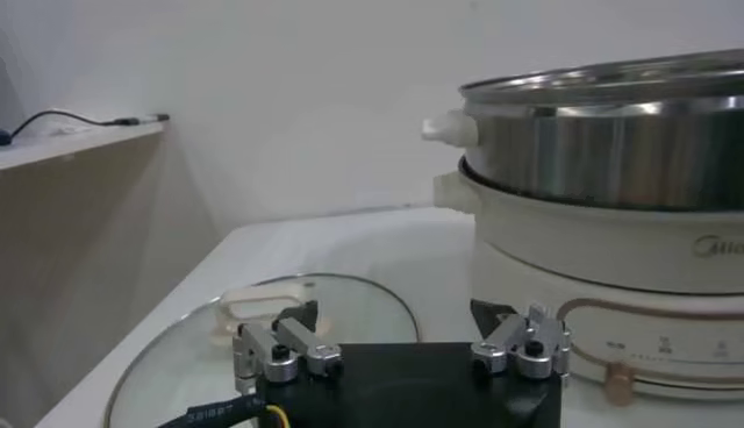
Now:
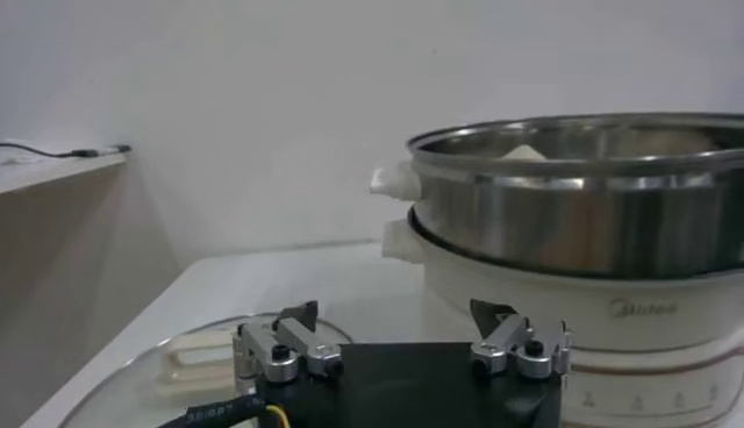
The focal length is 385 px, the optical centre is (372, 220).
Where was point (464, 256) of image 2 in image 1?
[524, 197]
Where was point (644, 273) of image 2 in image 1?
[734, 205]
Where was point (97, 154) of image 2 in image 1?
[138, 122]
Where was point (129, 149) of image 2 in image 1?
[168, 118]
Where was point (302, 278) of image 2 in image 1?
[342, 241]
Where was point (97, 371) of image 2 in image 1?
[153, 326]
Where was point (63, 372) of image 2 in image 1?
[117, 335]
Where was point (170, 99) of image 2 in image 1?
[205, 65]
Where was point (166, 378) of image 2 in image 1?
[221, 330]
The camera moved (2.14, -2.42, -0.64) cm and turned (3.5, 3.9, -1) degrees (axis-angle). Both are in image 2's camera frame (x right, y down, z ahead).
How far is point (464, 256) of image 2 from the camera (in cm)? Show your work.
In image 1: (524, 197)
Lens distortion: small
Without the rotation = (524, 197) rotated by (-3.5, -3.9, 1) degrees = (494, 223)
Disparity in y = 223 - 256 = -33 px
Pixels from centre = 223 - 220 = 3 px
Depth = (focal length × move down - pixels from centre × move ahead) / disparity = (385 × (-2.42) - 3 × (-0.64)) / (-33) = (-931.7 - (-1.92)) / (-33) = -929.78 / (-33) = 28.2 cm
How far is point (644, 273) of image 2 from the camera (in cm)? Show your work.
In image 1: (734, 205)
Lens distortion: small
Without the rotation = (734, 205) rotated by (-3.5, -3.9, 1) degrees = (688, 234)
Disparity in x = 688 - 644 = 44 px
Pixels from centre = 688 - 372 = 316 px
Depth = (focal length × move right - pixels from centre × move ahead) / disparity = (385 × 2.14 - 316 × (-0.64)) / 44 = (823.9 - (-202.24)) / 44 = 1026.14 / 44 = 23.3 cm
